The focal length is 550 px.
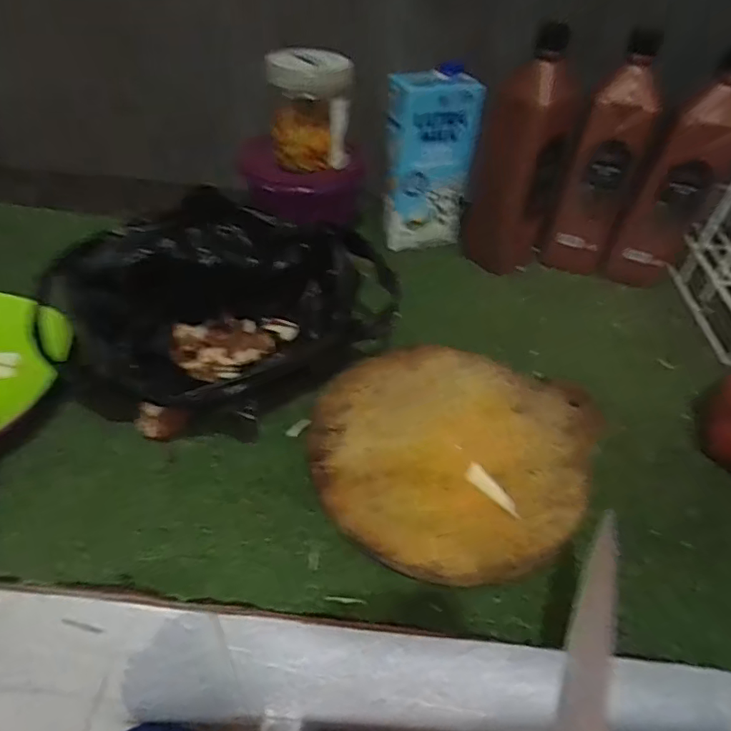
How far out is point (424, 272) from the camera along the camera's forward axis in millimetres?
812

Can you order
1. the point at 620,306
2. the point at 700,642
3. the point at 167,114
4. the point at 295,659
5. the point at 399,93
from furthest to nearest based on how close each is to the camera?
the point at 167,114 → the point at 620,306 → the point at 399,93 → the point at 295,659 → the point at 700,642

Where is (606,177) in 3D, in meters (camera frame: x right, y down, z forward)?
(0.278, -0.217, 0.639)

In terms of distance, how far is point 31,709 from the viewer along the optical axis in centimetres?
116.7

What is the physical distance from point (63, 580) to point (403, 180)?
0.53m

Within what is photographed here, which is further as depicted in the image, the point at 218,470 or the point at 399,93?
the point at 399,93

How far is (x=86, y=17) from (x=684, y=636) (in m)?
1.70

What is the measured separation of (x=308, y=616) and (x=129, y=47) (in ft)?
4.95

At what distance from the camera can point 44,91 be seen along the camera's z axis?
1491mm

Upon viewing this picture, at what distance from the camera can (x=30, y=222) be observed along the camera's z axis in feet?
2.30

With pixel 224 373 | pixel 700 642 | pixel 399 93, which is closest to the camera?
pixel 700 642

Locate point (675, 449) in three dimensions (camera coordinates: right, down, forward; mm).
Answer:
(298, 81, 532)

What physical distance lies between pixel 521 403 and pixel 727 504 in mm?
190

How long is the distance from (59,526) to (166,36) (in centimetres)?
135.2

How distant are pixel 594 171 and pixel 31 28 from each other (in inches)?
58.33

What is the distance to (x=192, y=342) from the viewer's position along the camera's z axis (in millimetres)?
551

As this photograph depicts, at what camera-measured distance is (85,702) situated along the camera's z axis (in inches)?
46.72

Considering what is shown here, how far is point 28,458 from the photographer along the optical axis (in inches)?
18.57

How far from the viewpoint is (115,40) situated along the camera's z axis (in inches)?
54.88

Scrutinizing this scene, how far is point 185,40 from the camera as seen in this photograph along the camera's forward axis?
53.68 inches

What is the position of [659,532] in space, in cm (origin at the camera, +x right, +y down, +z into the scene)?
(24.6, 14.0, 46.4)

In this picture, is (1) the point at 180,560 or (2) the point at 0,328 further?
(2) the point at 0,328
